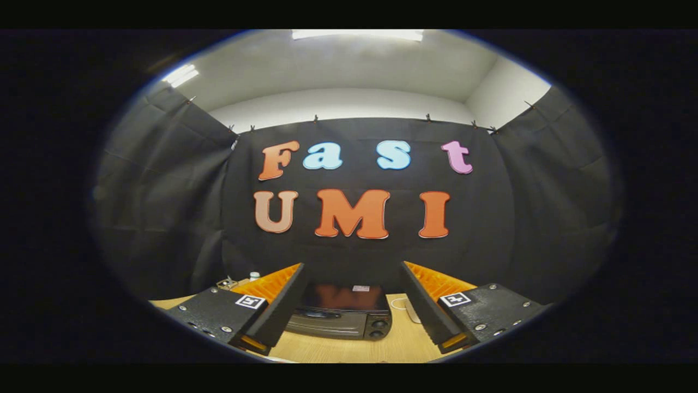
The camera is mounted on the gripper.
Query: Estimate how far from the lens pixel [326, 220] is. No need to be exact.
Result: 0.87m
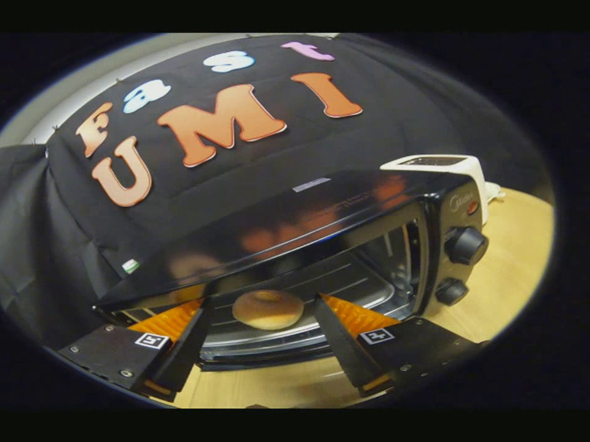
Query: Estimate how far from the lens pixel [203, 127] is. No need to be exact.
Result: 0.53m
